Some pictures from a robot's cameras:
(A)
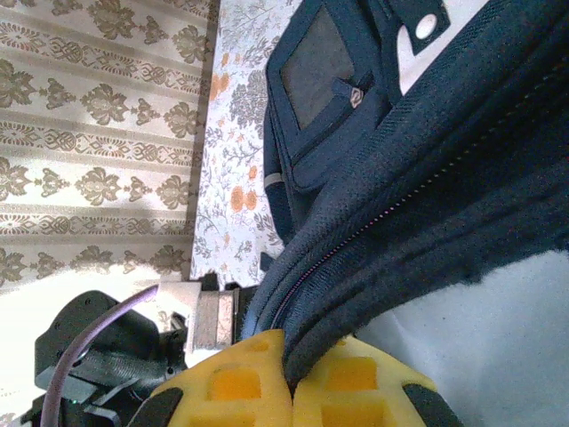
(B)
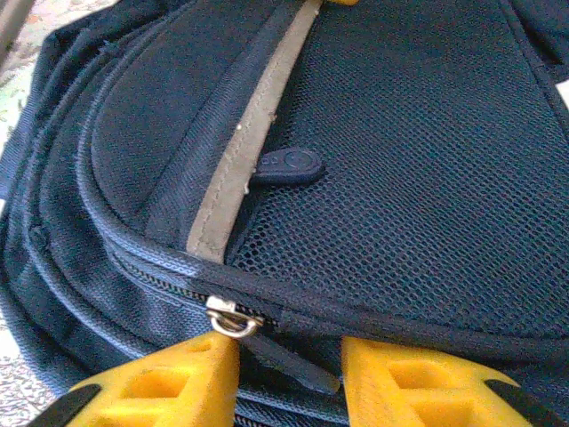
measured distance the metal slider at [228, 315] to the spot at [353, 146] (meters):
0.070
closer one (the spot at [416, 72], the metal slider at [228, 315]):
metal slider at [228, 315]
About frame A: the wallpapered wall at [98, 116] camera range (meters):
0.585
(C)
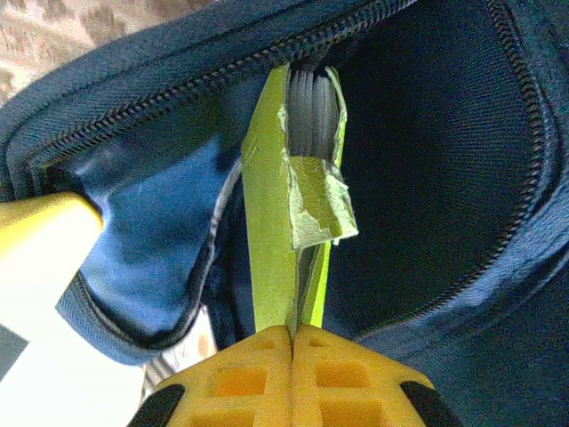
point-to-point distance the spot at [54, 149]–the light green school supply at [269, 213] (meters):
0.060
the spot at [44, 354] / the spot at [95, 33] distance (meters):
0.525
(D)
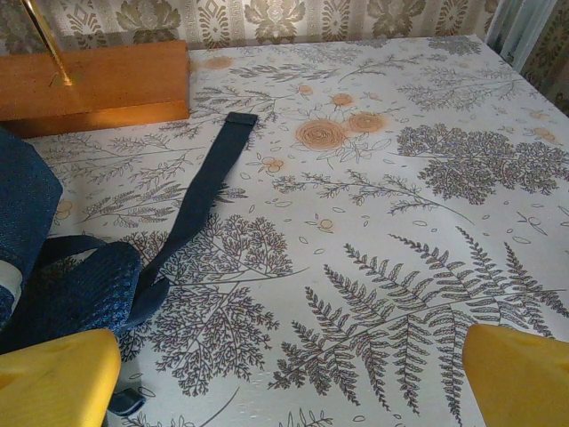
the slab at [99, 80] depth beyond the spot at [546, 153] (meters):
0.046
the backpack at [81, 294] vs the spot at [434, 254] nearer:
backpack at [81, 294]
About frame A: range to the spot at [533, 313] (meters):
0.179
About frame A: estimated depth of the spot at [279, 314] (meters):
0.083
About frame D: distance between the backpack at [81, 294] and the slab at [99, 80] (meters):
0.239
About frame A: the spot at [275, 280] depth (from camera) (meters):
0.079
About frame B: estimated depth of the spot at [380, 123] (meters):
0.124
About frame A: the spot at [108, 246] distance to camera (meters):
0.634
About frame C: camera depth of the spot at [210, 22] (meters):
0.077
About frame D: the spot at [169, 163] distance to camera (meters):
0.259
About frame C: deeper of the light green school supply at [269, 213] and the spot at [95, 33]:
spot at [95, 33]
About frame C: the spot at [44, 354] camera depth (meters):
0.543
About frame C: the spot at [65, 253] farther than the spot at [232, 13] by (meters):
0.024
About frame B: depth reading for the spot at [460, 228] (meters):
0.099
